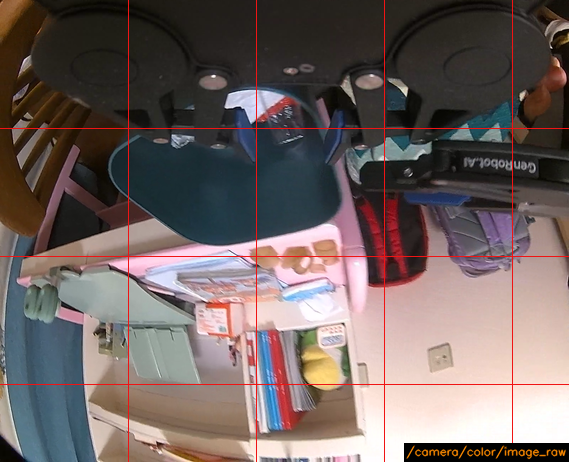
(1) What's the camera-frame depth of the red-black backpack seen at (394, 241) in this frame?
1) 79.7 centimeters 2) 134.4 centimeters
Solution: 1
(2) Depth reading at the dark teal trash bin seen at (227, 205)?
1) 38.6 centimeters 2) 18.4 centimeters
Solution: 1
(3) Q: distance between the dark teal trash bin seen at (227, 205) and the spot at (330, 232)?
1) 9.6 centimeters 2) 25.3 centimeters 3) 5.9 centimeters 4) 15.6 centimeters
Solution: 4
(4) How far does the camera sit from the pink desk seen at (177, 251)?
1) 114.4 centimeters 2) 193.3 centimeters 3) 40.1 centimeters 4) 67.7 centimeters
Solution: 3
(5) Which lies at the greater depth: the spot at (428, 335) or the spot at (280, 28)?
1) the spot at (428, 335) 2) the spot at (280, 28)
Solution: 1
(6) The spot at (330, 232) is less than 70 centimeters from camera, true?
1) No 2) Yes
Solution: 2
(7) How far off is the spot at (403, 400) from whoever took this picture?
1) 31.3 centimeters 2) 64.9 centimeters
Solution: 2
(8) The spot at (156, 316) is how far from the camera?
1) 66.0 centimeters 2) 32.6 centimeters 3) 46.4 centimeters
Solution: 1
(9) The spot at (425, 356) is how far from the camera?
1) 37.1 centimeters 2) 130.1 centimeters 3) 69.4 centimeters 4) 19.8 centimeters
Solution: 3
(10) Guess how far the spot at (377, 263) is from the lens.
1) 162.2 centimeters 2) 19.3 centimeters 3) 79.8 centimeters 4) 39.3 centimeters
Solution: 3
